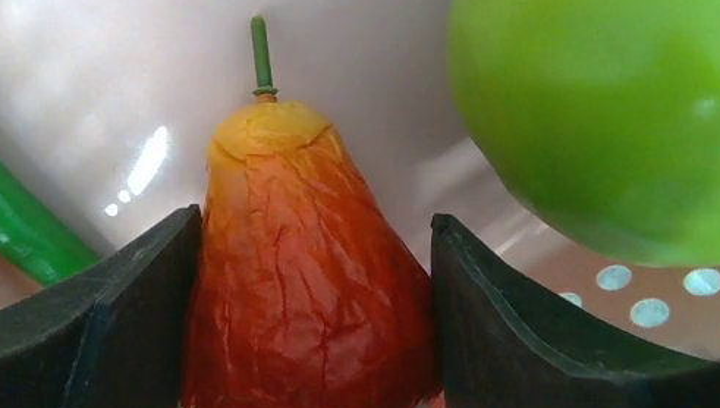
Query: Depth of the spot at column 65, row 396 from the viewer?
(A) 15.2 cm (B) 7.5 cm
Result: (B) 7.5 cm
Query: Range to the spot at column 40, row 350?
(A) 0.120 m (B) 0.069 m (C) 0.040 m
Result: (B) 0.069 m
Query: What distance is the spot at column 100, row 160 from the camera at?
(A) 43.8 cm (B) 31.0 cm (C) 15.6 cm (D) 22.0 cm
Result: (C) 15.6 cm
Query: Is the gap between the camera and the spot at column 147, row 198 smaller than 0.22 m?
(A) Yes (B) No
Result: (A) Yes
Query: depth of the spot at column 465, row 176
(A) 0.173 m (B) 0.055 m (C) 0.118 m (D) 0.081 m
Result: (A) 0.173 m
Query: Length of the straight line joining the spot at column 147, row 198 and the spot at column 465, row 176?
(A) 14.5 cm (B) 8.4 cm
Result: (B) 8.4 cm
